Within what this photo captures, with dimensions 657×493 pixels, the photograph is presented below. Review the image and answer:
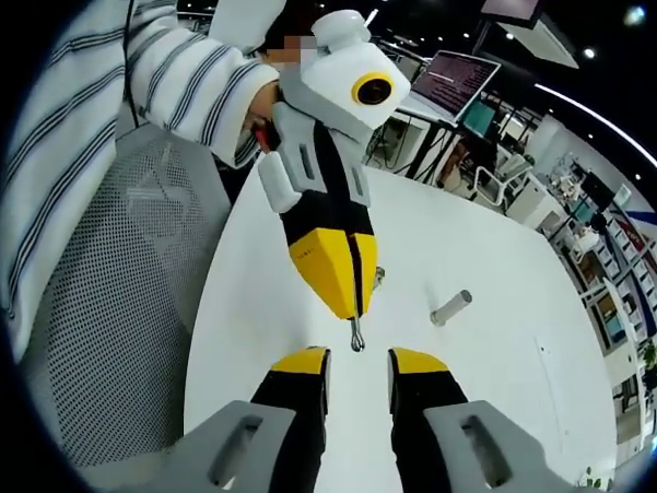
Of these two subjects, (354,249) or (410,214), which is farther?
(410,214)

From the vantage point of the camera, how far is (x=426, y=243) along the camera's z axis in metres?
0.395

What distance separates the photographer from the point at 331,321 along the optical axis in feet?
0.824

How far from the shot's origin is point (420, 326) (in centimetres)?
27.3

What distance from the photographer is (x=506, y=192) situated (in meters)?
2.578

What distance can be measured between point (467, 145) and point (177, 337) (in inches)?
93.00

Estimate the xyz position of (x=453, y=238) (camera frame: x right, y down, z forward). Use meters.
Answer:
(0.258, -0.016, 0.433)

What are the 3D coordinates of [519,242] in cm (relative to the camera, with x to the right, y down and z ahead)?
(60.8, -1.5, 55.7)

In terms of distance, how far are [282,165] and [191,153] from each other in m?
0.215

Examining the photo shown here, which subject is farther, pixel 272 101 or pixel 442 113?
pixel 442 113

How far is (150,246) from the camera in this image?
190mm

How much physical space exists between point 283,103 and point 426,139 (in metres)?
0.765

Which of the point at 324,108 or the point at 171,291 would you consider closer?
the point at 324,108

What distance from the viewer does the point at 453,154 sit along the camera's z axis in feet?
6.157

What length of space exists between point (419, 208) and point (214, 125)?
431 mm

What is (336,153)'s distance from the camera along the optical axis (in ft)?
0.498

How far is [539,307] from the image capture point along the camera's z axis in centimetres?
36.9

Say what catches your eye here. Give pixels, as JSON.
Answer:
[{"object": "mesh chair", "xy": [126, 297]}]
